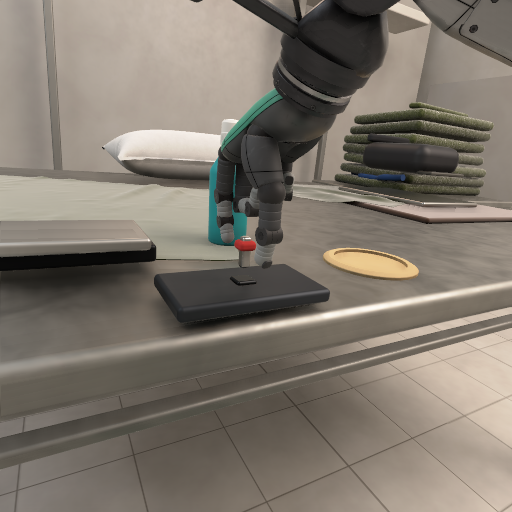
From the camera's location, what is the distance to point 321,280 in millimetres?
459

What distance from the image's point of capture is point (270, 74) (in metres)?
2.438

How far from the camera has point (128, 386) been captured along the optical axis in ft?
0.918

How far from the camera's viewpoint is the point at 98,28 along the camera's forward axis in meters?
1.921

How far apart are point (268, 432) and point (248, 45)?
222.8 cm

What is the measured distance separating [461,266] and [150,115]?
6.686ft

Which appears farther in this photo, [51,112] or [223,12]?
[223,12]

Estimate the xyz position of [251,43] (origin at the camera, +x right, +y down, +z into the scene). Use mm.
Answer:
(-29, -1362, 2319)

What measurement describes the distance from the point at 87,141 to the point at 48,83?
0.351 metres

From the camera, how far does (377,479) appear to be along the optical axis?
1.106m

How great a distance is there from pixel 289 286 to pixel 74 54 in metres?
2.131

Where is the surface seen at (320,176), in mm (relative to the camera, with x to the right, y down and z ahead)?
(477, -588, 2674)

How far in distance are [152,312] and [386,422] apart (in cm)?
130.5

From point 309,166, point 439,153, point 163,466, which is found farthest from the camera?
point 309,166

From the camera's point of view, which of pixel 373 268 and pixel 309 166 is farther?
pixel 309 166

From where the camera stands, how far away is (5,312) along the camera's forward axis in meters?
0.307

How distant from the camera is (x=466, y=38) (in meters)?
0.208

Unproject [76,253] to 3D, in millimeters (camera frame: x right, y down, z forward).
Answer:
(-175, -2, 354)

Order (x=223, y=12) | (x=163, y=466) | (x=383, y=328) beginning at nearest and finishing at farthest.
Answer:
(x=383, y=328) < (x=163, y=466) < (x=223, y=12)

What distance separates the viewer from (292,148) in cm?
31.8

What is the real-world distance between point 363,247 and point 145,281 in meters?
0.404

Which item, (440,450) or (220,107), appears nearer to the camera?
(440,450)

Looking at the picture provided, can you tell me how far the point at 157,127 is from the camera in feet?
7.223
